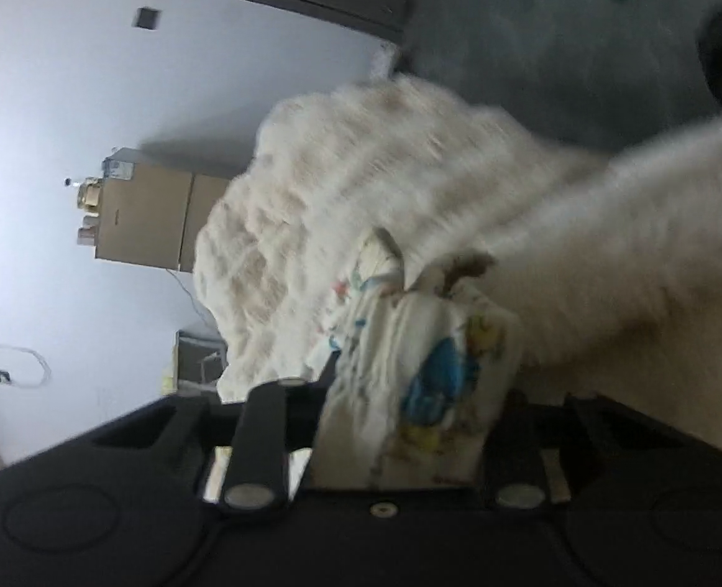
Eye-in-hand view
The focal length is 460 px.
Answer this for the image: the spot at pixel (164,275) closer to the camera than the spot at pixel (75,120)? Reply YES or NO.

NO.

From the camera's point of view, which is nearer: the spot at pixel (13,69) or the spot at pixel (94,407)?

spot at pixel (13,69)

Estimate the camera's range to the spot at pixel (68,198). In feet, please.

5.9

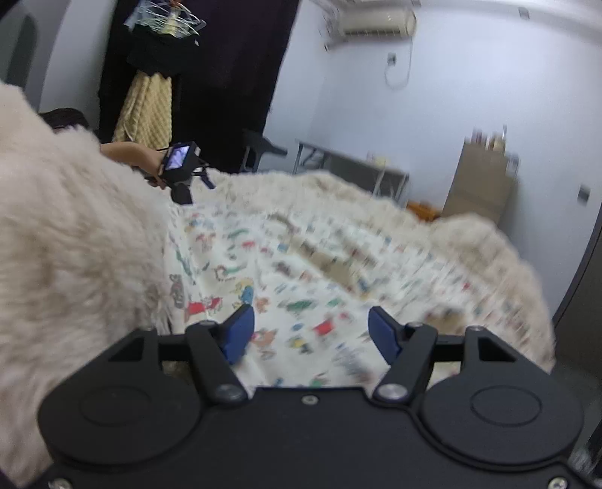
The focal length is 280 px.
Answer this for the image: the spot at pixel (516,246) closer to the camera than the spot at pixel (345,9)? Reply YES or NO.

YES.

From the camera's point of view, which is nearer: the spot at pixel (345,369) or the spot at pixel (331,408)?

spot at pixel (331,408)

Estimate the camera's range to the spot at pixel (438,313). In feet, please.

0.8

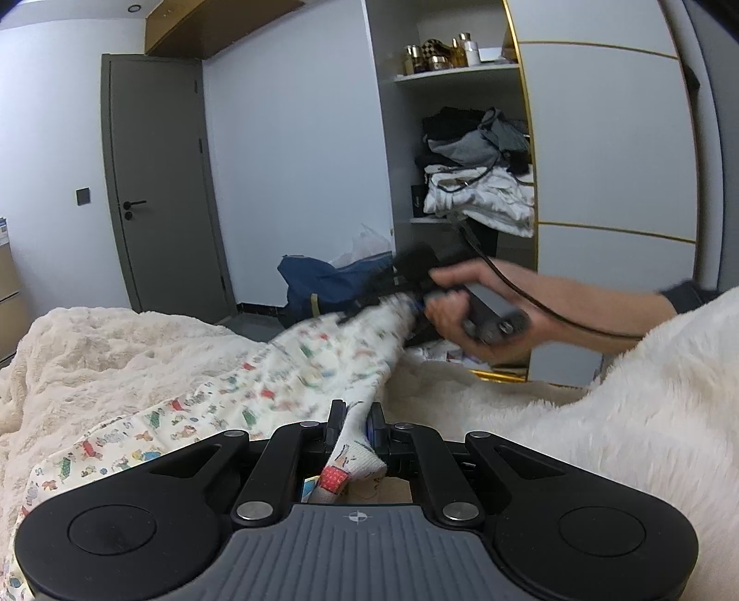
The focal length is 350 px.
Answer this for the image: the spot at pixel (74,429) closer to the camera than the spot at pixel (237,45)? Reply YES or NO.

YES.

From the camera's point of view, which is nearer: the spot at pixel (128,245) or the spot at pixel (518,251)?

spot at pixel (518,251)

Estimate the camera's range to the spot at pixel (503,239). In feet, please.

4.2

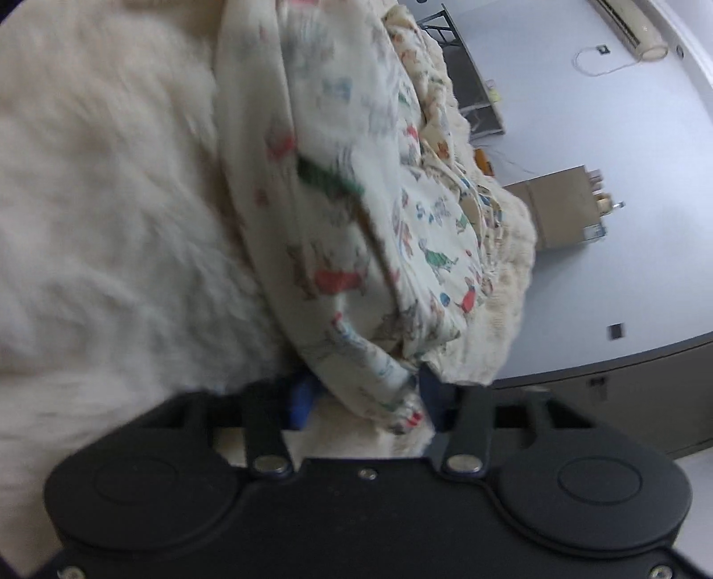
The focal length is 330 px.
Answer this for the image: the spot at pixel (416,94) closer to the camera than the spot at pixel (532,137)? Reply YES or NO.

YES.

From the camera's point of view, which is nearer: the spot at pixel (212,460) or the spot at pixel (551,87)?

spot at pixel (212,460)

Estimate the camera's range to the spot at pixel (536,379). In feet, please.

5.9

